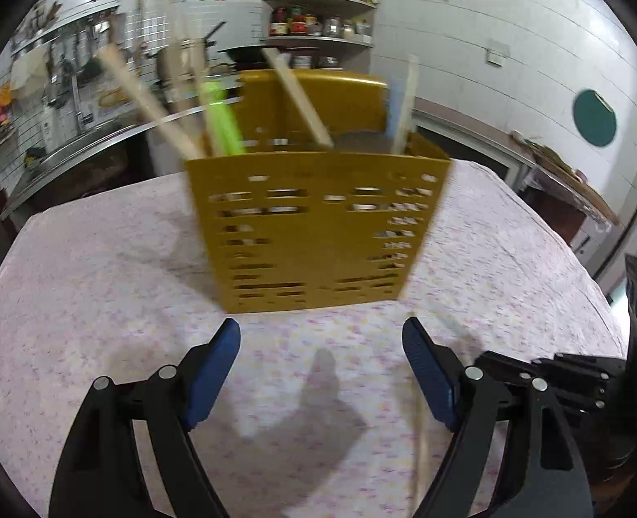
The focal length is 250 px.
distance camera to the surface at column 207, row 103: 5 inches
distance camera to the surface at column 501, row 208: 14 inches
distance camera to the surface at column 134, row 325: 7 inches
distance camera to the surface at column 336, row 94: 6 inches
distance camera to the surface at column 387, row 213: 6 inches
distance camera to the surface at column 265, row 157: 4 inches
